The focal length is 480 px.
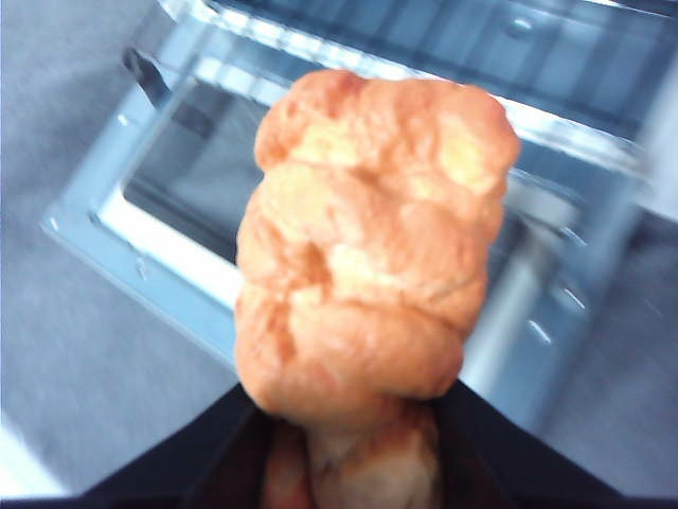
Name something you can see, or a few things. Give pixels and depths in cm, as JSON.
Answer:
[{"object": "bread", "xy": [366, 243], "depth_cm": 8.3}]

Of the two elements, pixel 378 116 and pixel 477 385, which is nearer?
pixel 378 116

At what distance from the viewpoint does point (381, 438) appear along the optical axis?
8.4 cm

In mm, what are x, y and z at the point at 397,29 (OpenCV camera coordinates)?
(31, -138, 295)

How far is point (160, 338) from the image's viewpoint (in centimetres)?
30.0

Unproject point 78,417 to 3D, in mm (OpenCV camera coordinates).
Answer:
(-168, 103, 299)

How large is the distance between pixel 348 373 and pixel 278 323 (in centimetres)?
1.5

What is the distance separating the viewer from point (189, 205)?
1.060 feet

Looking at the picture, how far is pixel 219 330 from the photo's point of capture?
0.25 metres

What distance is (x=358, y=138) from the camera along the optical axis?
0.09m

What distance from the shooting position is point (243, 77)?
1.035 feet

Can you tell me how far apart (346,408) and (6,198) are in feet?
1.32

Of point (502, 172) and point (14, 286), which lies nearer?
point (502, 172)

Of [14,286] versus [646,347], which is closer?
[646,347]

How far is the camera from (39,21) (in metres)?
0.43

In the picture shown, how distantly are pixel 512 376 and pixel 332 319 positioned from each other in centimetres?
17.2

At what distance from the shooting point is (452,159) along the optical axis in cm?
8.9

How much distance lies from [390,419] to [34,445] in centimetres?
31.3
